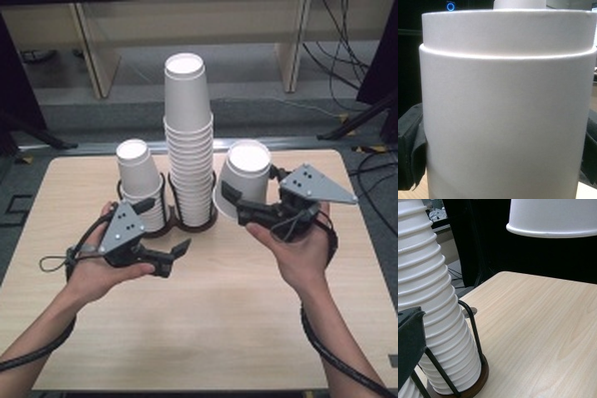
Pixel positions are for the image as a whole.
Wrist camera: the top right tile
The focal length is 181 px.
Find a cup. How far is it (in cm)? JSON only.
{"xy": [508, 108], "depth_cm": 5.0}
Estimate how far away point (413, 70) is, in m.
1.341
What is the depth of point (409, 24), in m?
1.230
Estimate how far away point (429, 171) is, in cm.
7.4
